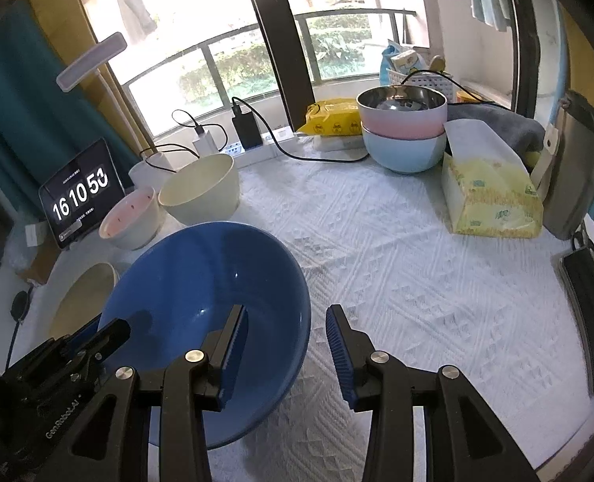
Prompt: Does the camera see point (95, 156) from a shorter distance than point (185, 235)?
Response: no

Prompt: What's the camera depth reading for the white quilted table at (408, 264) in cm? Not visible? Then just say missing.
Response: 21.5 centimetres.

